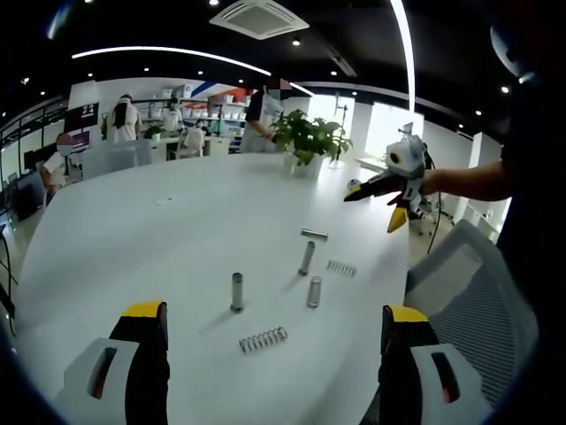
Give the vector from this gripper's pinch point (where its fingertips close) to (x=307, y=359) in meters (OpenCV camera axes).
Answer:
(0.026, 0.090, 0.044)

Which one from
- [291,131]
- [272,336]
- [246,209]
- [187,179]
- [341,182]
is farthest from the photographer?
[341,182]

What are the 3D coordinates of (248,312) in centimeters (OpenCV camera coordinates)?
(-3.8, 11.3, 20.9)

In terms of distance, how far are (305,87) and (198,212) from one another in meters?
6.38

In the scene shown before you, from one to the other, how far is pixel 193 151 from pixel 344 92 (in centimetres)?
469.8

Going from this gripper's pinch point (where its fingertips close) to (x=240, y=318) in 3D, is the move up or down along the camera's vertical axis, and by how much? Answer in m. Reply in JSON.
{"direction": "down", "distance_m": 0.058}

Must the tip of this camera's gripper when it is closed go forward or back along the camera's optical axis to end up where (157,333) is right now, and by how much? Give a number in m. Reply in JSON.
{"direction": "back", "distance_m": 0.055}

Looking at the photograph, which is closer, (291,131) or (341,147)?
(291,131)

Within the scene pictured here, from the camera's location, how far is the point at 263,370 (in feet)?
0.47

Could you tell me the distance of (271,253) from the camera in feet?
1.06

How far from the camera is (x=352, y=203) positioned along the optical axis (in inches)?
25.66

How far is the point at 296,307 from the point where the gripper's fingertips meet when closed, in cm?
12.4

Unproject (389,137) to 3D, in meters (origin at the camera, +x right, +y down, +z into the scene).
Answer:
(2.954, -2.228, 4.049)

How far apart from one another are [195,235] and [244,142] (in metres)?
1.47

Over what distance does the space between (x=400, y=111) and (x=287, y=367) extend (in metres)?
5.64

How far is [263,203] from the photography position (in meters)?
0.52

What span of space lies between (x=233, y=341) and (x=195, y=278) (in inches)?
4.40

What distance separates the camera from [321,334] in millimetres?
190

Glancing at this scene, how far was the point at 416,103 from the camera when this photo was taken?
3.21 meters

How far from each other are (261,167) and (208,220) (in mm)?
650

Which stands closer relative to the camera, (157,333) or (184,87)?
(157,333)

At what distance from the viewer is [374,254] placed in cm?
36.1

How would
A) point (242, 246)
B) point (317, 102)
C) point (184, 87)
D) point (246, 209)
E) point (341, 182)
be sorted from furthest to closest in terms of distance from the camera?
point (317, 102) > point (184, 87) > point (341, 182) > point (246, 209) > point (242, 246)

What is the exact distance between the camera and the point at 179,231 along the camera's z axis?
13.25 inches

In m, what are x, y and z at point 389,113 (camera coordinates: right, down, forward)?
(2.983, -2.899, 3.830)

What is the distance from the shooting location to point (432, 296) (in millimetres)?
225

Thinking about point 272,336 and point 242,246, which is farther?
point 242,246
